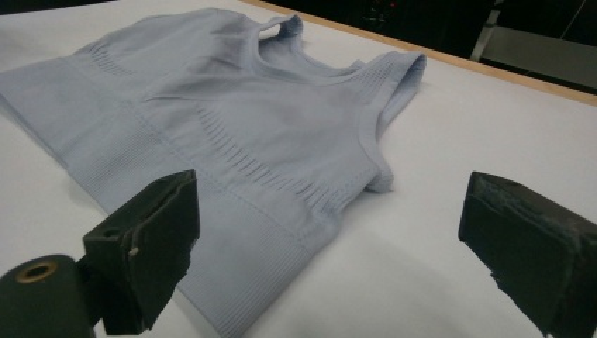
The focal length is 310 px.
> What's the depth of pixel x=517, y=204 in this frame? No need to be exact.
3 inches.
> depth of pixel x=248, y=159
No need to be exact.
8 inches.
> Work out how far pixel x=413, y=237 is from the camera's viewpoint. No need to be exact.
7 inches.
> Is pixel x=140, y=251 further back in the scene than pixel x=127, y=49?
No.
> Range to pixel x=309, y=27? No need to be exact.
19 inches.
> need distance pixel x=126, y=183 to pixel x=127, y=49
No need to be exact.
7 inches.
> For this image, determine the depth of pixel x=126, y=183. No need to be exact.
7 inches.
